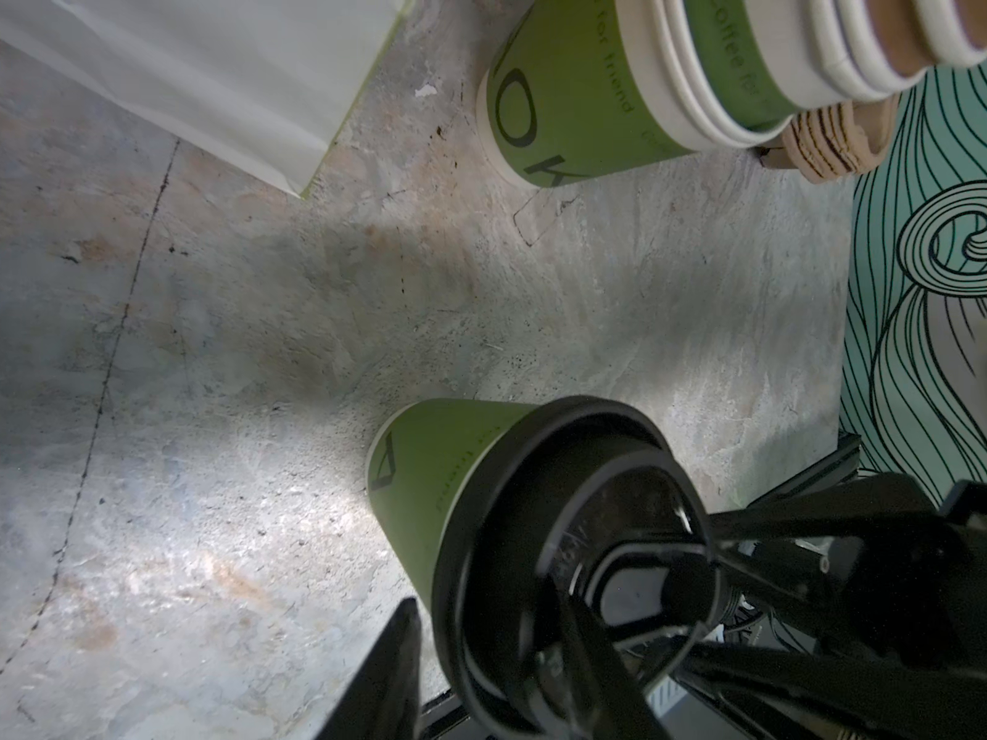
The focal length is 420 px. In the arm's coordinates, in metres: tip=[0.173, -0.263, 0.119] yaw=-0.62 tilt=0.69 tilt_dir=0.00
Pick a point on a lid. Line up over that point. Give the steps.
Lid: at (543, 512)
Going straight down, the gripper lands at: (487, 613)
Gap right in the picture ≈ 0.012 m
Gap up in the picture ≈ 0.021 m
Picture right, in the arm's axes = (cos(yaw), sin(yaw)) = (cos(-0.62), sin(-0.62)) = (0.814, -0.581)
Picture up, in the arm's axes = (-sin(yaw), cos(yaw)) = (0.581, 0.814)
Move = gap right × picture right + gap up × picture up = 0.012 × (0.814, -0.581) + 0.021 × (0.581, 0.814) = (0.022, 0.010) m
Target = tip + move = (0.173, -0.263) + (0.022, 0.010) = (0.195, -0.253) m
Length of the move = √(0.022² + 0.010²) = 0.024 m
Already lined up (within 0.02 m)? 0.024 ≥ 0.02, so no
